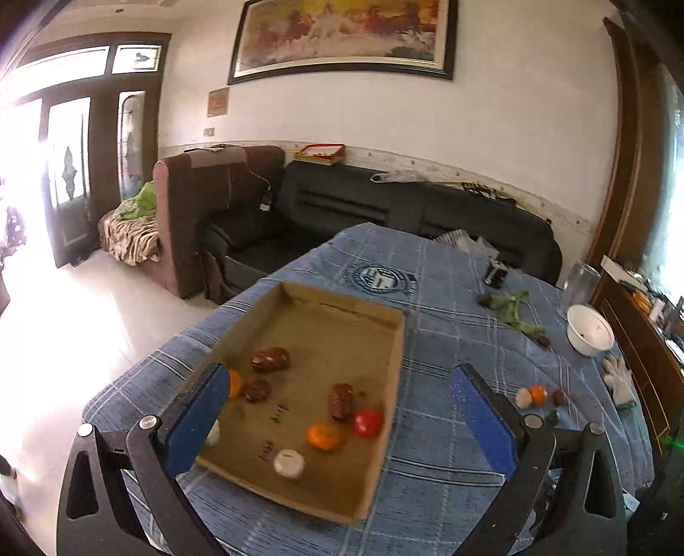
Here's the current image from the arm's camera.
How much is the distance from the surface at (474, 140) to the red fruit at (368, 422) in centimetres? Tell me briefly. They're about 163.9 cm apart.
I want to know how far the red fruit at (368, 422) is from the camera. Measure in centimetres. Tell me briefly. 23.5 cm or so.
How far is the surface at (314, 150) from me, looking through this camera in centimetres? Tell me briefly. Around 161.8 cm.
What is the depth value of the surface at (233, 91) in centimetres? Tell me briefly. Its depth is about 173.5 cm.
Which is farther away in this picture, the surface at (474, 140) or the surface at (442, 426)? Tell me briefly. It's the surface at (474, 140).
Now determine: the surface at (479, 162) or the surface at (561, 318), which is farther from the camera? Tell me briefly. That would be the surface at (479, 162).
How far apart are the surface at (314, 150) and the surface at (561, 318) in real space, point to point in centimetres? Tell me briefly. 169.0 cm
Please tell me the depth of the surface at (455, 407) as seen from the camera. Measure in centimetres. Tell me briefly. 28.5 cm or so.
